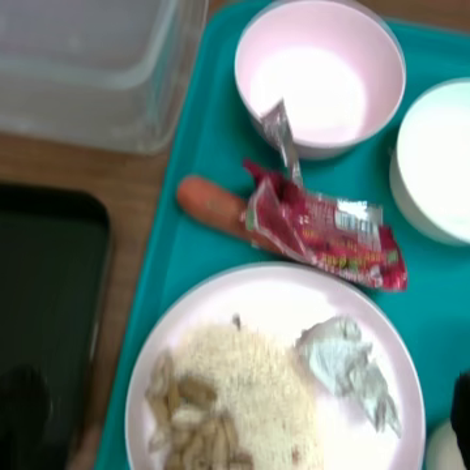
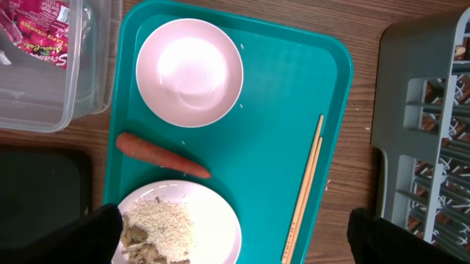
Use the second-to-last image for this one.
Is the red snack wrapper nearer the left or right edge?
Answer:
right
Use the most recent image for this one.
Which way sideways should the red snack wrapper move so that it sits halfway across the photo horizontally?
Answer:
right
